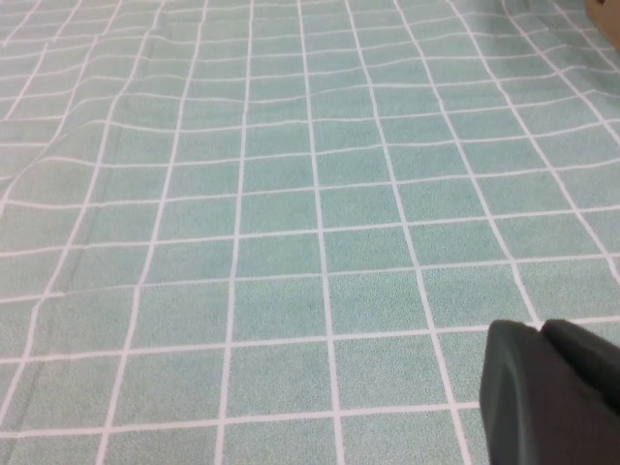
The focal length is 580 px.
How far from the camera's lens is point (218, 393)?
9.91 inches

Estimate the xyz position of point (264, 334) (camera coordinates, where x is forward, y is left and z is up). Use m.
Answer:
(0.274, 0.019, -0.044)

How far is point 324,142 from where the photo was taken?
0.389m

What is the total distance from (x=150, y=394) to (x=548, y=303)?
18.6cm

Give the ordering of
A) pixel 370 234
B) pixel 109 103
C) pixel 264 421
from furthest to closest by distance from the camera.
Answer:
1. pixel 109 103
2. pixel 370 234
3. pixel 264 421

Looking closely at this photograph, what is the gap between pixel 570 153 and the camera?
359mm

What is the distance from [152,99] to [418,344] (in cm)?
29.3

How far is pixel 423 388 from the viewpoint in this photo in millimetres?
247

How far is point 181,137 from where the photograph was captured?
1.333 ft

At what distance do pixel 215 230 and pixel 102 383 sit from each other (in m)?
0.107

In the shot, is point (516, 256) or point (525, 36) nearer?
point (516, 256)

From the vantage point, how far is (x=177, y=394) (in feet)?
0.828

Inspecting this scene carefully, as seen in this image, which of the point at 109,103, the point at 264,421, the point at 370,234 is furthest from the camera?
the point at 109,103

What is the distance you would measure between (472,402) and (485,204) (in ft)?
0.423

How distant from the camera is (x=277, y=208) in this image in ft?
1.122

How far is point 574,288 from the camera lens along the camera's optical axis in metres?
0.282

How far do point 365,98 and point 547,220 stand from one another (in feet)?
0.549

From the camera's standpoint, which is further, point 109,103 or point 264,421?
point 109,103

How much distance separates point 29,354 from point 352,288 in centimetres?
15.5

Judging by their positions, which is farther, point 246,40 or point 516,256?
point 246,40

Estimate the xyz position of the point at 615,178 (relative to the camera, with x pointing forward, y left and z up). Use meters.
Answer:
(0.339, -0.177, 0.035)

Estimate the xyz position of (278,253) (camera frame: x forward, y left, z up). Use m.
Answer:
(0.314, 0.015, -0.007)

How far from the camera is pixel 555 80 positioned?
1.382 feet
